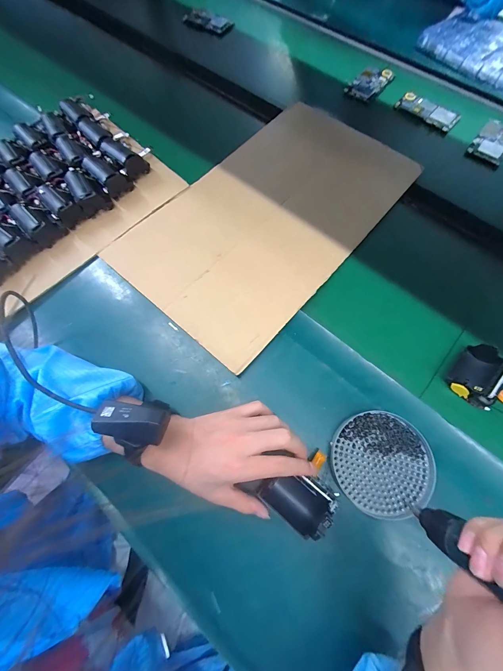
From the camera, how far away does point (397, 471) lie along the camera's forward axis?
31.9 centimetres

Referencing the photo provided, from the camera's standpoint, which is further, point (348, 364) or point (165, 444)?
point (348, 364)

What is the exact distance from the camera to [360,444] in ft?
1.081

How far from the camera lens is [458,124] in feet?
1.760

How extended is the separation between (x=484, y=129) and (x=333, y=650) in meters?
0.860

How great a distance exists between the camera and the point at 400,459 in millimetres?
322

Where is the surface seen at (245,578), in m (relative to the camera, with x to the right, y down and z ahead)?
(-0.006, 0.273, 0.302)

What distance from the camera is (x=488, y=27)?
0.618 meters

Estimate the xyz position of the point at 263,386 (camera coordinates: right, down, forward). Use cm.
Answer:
(1.7, 7.0, 37.0)

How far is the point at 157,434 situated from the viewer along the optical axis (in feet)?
0.880

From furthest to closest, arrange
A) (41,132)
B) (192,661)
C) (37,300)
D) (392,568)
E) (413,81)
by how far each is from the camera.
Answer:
(413,81) > (41,132) > (37,300) > (192,661) > (392,568)

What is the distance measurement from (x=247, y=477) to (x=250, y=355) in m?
0.150

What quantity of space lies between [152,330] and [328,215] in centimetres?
41.0

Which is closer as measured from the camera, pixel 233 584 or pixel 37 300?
pixel 233 584

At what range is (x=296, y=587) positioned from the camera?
29.6 centimetres

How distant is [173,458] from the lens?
287mm

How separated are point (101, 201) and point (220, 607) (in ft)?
1.951

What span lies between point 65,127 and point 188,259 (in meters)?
0.389

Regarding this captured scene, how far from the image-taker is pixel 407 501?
307mm

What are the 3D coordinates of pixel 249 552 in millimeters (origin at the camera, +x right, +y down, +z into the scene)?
(-3, 253, 314)

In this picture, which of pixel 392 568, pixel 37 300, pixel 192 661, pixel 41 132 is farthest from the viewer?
pixel 41 132

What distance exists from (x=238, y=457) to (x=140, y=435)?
0.332ft

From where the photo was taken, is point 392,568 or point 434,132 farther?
point 434,132
